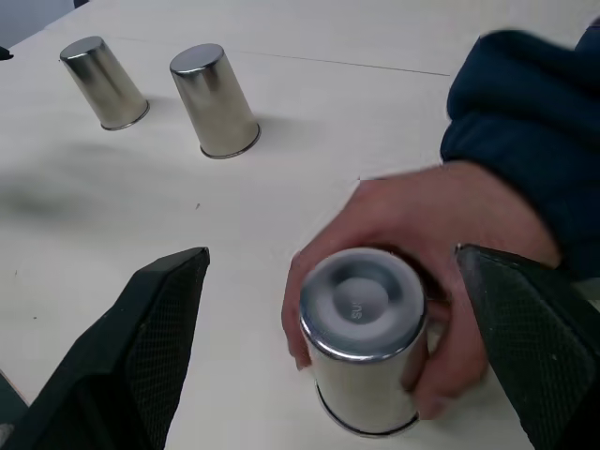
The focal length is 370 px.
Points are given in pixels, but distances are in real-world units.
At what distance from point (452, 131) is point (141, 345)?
16.1 cm

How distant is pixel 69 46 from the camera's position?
359 millimetres

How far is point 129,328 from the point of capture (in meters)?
0.06

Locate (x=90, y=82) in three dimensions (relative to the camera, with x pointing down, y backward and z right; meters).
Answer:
(-0.141, -0.359, -0.201)

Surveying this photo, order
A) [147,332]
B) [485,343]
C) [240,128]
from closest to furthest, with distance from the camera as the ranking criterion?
[147,332] < [485,343] < [240,128]

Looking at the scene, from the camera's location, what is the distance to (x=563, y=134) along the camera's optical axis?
141 millimetres

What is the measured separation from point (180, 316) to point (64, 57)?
1.241 ft

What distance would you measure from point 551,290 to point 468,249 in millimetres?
28

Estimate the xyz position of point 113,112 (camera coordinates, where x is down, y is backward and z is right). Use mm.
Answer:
(-118, -382, -189)

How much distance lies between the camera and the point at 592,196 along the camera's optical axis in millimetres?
138

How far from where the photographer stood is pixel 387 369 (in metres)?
0.12

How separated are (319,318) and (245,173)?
200mm

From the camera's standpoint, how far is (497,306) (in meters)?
0.08

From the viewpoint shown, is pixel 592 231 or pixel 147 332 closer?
pixel 147 332

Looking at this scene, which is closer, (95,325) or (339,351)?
(95,325)

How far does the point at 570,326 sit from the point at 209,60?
0.936ft

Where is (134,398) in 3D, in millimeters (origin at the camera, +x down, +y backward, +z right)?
(29, -60, -26)

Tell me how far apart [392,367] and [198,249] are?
74 millimetres

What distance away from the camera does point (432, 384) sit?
0.442 feet

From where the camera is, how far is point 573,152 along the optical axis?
5.49 inches

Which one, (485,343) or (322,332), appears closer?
(485,343)

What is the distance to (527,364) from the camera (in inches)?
2.82

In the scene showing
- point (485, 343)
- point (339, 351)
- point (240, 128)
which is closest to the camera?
point (485, 343)
